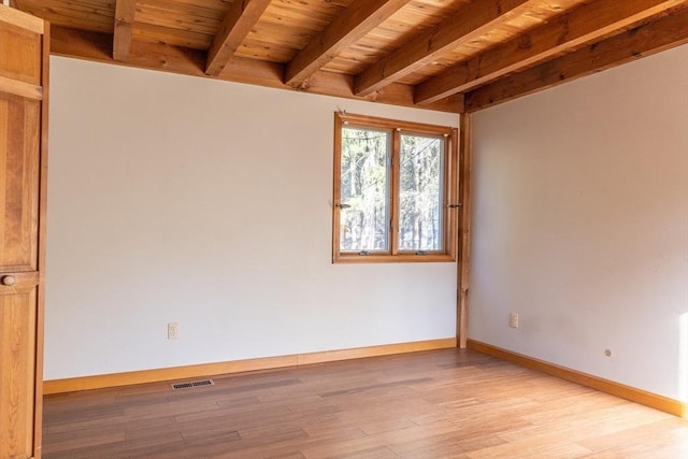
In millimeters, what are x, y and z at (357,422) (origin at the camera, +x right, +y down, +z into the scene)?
(79, 1131, 2664)

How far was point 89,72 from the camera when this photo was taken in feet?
10.4

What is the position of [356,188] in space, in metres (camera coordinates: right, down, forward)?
(0.11, -0.37, 4.13)

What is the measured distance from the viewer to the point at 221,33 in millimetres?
2928

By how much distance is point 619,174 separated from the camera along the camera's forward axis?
322 cm

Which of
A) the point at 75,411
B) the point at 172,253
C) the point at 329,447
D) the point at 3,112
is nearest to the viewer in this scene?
the point at 3,112

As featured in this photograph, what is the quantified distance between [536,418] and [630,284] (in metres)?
1.17

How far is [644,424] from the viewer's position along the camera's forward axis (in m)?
2.73

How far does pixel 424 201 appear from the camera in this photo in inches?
176

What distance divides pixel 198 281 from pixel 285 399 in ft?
3.68

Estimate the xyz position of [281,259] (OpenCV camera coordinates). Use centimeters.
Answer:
(-52, 25, 375)

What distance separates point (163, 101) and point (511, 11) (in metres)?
2.42

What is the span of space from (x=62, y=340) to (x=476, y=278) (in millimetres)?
3497

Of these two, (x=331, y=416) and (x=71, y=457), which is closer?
(x=71, y=457)

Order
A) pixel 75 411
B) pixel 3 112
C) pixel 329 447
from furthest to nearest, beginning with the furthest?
pixel 75 411
pixel 329 447
pixel 3 112

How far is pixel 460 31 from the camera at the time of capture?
2.76 metres

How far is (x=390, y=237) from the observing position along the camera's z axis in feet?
14.0

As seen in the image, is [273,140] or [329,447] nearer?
[329,447]

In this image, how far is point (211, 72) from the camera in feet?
11.2

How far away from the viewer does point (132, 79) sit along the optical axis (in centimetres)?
328

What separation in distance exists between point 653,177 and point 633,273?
65 centimetres

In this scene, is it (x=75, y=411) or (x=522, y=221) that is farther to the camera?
(x=522, y=221)

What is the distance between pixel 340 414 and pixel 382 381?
0.72 metres
